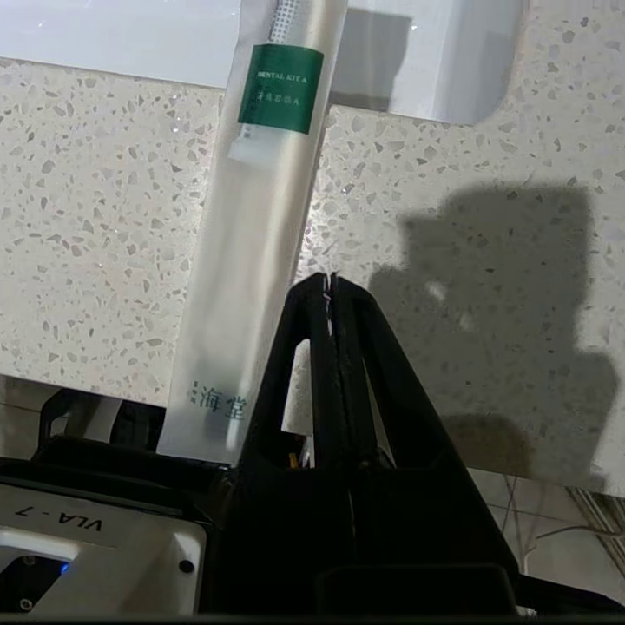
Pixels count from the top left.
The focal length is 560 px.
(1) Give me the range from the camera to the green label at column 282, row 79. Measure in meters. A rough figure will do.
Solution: Looks like 0.20 meters.
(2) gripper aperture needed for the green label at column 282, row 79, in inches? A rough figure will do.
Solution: I'd put it at 1 inch.
